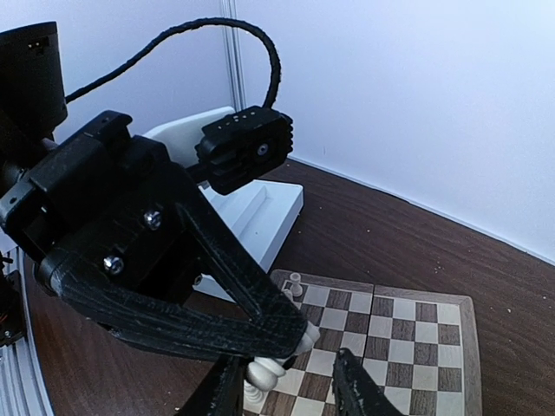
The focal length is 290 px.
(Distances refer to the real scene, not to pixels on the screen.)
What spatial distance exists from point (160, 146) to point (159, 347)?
0.257 feet

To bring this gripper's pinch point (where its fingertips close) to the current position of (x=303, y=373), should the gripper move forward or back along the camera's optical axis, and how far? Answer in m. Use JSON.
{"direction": "forward", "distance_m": 0.188}

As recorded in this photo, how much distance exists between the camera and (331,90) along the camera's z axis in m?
0.629

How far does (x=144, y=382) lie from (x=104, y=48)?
0.672 metres

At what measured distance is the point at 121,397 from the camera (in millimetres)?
269

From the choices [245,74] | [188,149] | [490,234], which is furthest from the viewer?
[245,74]

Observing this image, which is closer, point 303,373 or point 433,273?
point 303,373

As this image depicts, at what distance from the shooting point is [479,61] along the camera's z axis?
37.9 cm

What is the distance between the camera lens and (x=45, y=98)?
0.110 m

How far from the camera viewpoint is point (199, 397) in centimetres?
6.2

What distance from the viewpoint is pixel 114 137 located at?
0.095 meters

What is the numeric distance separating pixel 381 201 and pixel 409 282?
220mm

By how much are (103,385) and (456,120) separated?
2.277 ft

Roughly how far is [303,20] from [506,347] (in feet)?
2.400

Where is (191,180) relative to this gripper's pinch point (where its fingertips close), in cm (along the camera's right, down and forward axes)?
(-3.6, -6.4, 1.5)

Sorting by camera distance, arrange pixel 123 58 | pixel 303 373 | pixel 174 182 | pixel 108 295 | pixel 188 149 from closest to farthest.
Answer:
1. pixel 108 295
2. pixel 174 182
3. pixel 188 149
4. pixel 303 373
5. pixel 123 58

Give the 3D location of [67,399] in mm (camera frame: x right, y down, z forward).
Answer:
(-279, 252, 253)

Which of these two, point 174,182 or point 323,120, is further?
point 323,120

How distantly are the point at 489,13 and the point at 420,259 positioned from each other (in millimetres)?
434

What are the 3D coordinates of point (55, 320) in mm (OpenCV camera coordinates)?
(-372, 188, 358)

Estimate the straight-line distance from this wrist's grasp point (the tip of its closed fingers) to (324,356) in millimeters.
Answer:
236

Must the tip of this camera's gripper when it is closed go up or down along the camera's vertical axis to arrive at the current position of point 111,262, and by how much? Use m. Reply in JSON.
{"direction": "up", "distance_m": 0.036}

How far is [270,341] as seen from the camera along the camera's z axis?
0.272 ft

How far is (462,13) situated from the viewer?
359 millimetres

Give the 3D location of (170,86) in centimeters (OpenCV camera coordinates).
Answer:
(-29.6, -31.7, 70.0)

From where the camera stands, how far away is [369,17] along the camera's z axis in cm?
48.3

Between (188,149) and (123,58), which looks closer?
(188,149)
